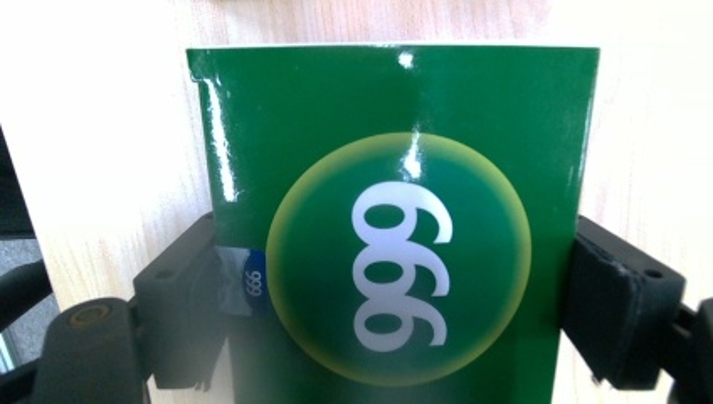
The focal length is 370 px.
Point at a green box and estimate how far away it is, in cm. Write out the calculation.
Position in the image: (396, 152)
Edges: (218, 222), (574, 224)
Apparent span = √((574 - 218)² + (224 - 222)²) = 356 px
Actual span ≈ 7.4 cm
Distance = focal length × actual span / apparent span = 370 × 7.4 / 356 = 7.7 cm
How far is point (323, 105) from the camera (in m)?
0.07
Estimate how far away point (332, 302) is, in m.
0.08
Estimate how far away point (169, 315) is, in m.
0.07
